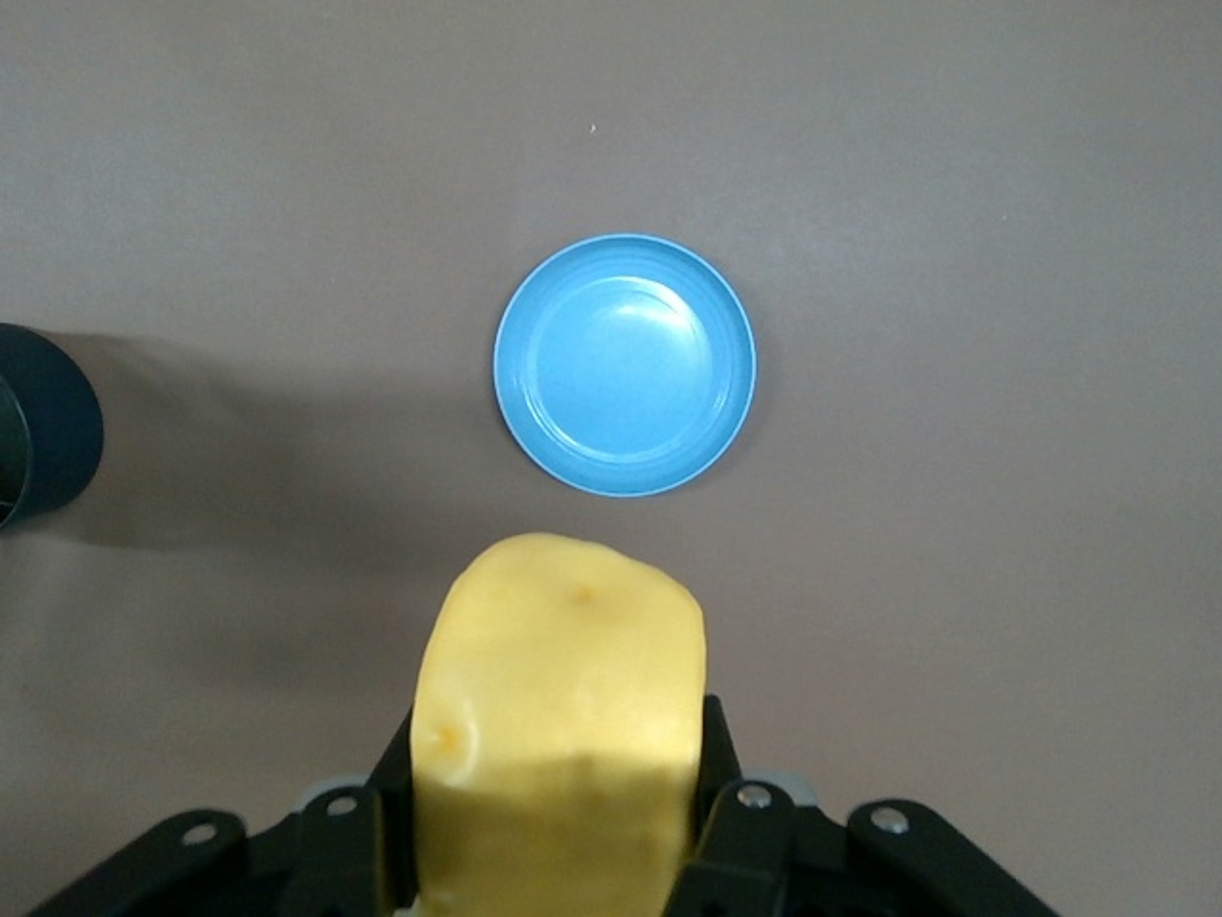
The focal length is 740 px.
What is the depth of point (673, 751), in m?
0.121
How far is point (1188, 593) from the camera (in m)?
0.600
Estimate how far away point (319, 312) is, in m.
0.575
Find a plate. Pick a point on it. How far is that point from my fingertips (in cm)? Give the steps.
Where the fingertips would meet: at (566, 730), depth ≈ 16.4 cm
Plate: at (625, 344), depth ≈ 56.7 cm
Ahead = object depth - fingertip depth = 56.7 - 16.4 = 40.3 cm
Right of the fingertips ≈ 1.8 cm
Down from the fingertips ≈ -14.9 cm
Straight-line distance = √(ahead² + right² + down²) = √(40.3² + 1.8² + (-14.9)²) = 43.0 cm
